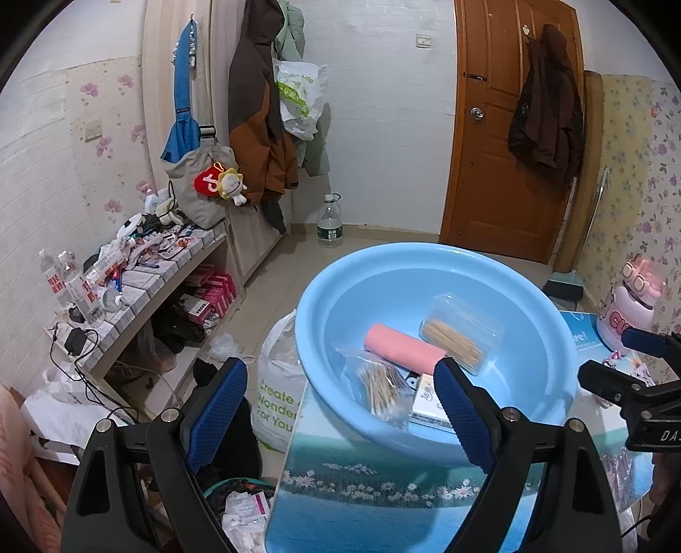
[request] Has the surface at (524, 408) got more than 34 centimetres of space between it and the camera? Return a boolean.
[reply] False
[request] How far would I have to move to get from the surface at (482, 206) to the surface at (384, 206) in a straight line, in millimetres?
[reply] ~633 millimetres.
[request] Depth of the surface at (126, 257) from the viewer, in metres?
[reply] ~0.665 metres.
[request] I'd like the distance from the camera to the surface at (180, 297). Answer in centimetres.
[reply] ~94.1 centimetres.
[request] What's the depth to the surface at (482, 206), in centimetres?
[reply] ~139.1 centimetres.
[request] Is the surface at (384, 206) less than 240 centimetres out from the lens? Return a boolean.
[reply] True
